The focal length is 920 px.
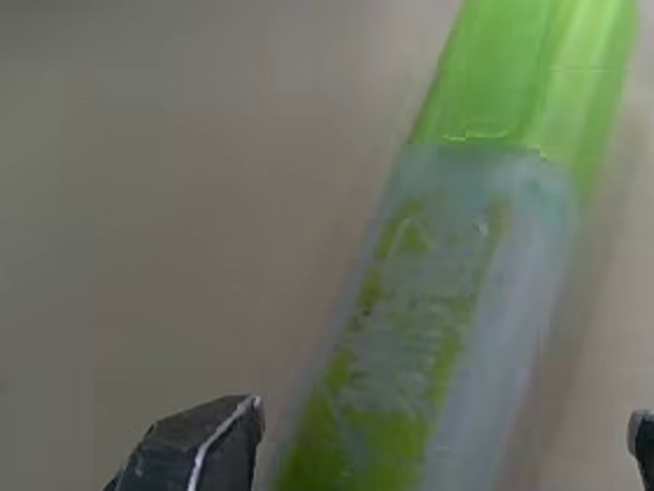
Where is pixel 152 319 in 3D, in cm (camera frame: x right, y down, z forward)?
(-2.3, 1.0, 12.4)

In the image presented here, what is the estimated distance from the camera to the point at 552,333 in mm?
115

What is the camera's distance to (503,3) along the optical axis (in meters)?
0.132

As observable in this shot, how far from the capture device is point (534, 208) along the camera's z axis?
0.114 metres

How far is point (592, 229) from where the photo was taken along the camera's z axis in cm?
12.2

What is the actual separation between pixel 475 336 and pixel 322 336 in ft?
0.067

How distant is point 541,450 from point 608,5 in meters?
0.064

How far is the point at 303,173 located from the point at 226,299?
0.86 inches

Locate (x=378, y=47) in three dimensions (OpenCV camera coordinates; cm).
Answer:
(0.8, -3.0, 14.2)

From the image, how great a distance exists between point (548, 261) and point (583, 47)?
0.033 metres

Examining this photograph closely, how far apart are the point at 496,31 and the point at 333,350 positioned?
52 millimetres

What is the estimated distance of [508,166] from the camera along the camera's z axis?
11.6cm

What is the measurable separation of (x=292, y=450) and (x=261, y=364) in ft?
0.053

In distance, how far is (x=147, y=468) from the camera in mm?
73

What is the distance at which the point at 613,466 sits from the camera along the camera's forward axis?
105 millimetres

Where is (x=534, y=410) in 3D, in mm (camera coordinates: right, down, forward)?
(25, 20, 110)

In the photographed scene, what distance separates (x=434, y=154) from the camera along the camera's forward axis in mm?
121

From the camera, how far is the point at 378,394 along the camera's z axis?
10.4cm
